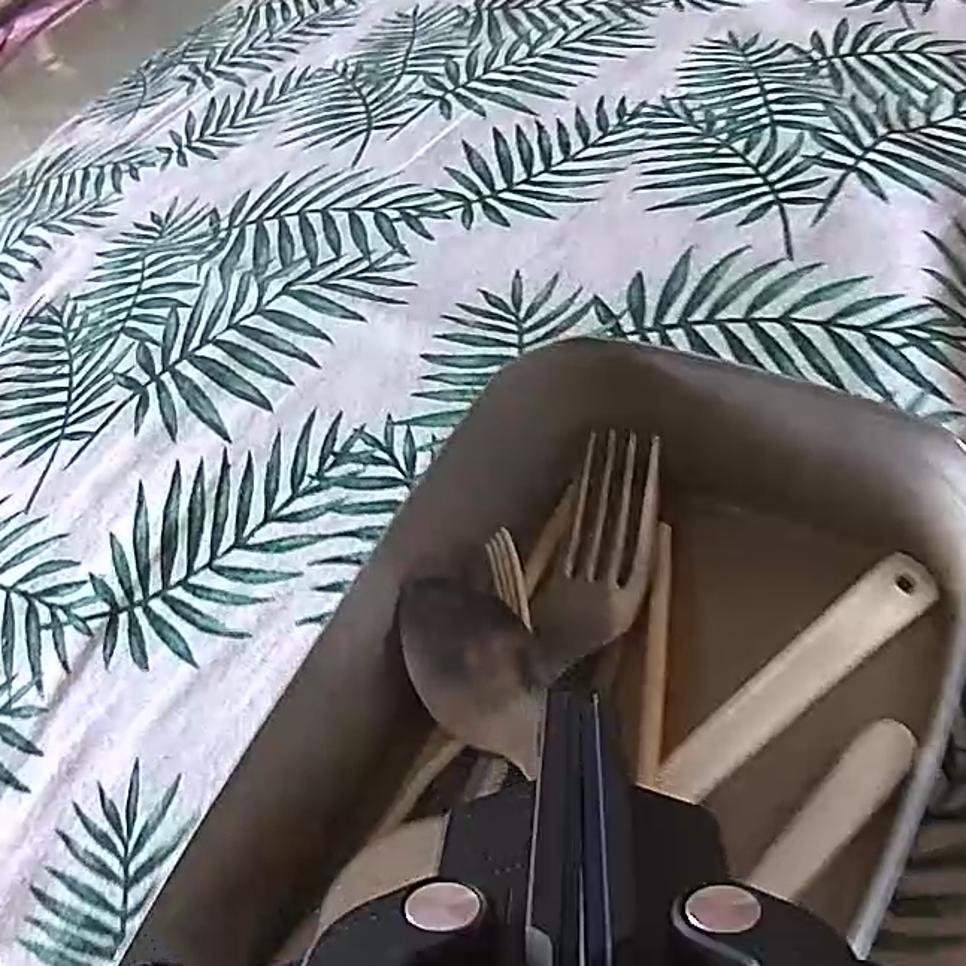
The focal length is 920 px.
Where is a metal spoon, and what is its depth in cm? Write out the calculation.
Pixel: (480, 680)
Edge pixels: (437, 721), (519, 620)
Apparent size = sqrt((519 - 437)^2 + (721 - 620)^2) = 130 px
Actual size ≈ 3.0 cm
Distance from the camera = focal length * actual size / apparent size = 920 * 3.0 / 130 = 21.2 cm
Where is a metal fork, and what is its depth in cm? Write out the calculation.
Pixel: (587, 606)
Edge pixels: (565, 669), (643, 441)
Apparent size = sqrt((643 - 565)^2 + (669 - 441)^2) = 241 px
Actual size ≈ 6.2 cm
Distance from the camera = focal length * actual size / apparent size = 920 * 6.2 / 241 = 23.7 cm
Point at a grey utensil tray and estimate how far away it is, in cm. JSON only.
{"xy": [795, 484], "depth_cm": 22.3}
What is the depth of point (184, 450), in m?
0.298
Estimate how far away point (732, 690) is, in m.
0.214
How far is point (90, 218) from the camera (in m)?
0.412
